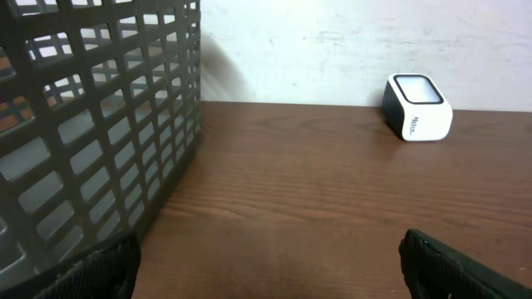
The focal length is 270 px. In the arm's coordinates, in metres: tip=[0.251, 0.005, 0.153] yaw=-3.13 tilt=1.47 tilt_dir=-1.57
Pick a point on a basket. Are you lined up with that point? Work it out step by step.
Basket: at (100, 112)
Going straight down, the gripper lands: below the image
Gap right in the image ≈ -0.117 m
Gap up in the image ≈ 0.110 m
Image right, in the arm's axes = (cos(yaw), sin(yaw)) = (cos(-3.13), sin(-3.13)) = (-1.000, -0.012)
Image up, in the arm's axes = (-sin(yaw), cos(yaw)) = (0.012, -1.000)
Move = gap right × image right + gap up × image up = -0.117 × (-1.000, -0.012) + 0.110 × (0.012, -1.000) = (0.118, -0.109) m
Target = tip + move = (0.251, 0.005) + (0.118, -0.109) = (0.369, -0.104) m
Length of the move = √(0.118² + (-0.109)²) = 0.161 m
Lined up (within 0.02 m)? 0.161 ≥ 0.02, so no
